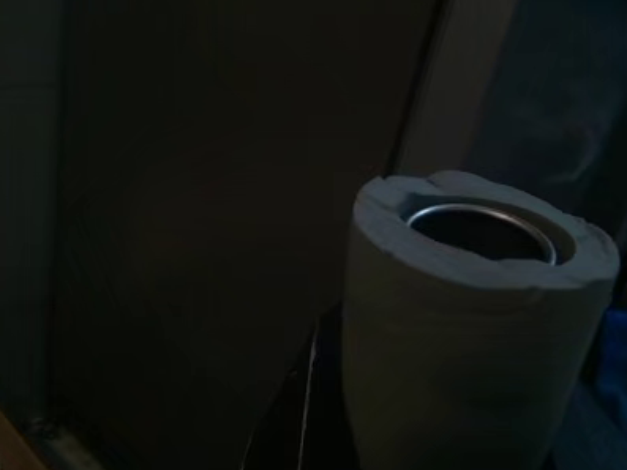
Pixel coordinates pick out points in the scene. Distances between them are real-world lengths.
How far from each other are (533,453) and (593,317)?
1.4 centimetres

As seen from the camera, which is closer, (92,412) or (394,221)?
(394,221)

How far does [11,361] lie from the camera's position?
93.6cm

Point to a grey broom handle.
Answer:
(469, 349)

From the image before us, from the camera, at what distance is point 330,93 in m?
0.495

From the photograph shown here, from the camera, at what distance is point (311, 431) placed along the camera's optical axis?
64mm

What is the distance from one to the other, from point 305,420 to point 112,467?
3.171ft

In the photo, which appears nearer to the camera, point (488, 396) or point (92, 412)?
point (488, 396)

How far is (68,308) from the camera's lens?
0.892 m

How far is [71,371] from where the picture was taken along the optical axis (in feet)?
3.079

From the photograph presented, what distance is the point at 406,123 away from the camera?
18.07 inches

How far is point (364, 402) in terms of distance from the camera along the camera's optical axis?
0.065 meters

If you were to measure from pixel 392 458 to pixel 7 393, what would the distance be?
101.8cm

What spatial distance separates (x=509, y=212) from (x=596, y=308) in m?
0.016

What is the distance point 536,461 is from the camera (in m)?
0.062

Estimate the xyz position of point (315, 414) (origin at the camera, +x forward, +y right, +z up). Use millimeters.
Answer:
(65, 0, -18)

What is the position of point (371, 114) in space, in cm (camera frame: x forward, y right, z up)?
(47.5, 4.5, 9.1)

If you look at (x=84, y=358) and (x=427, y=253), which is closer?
(x=427, y=253)
